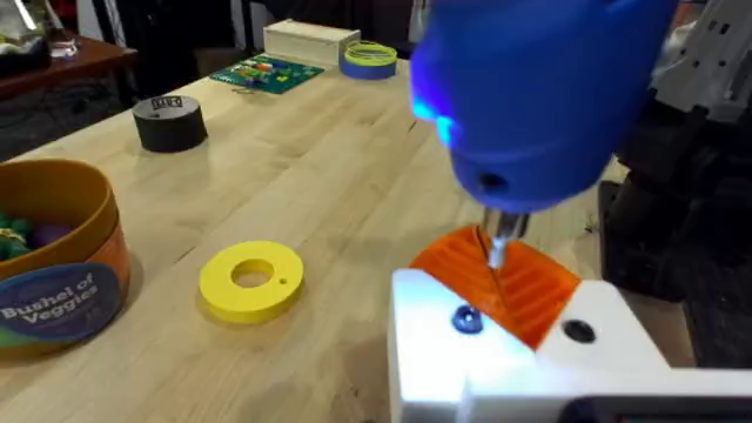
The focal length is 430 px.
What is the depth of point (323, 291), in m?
0.383
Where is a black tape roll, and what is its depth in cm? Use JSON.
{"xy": [168, 121], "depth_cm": 55.2}
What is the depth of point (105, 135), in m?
0.603
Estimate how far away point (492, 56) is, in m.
0.073
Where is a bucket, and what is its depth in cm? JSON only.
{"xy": [59, 276], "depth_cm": 28.0}
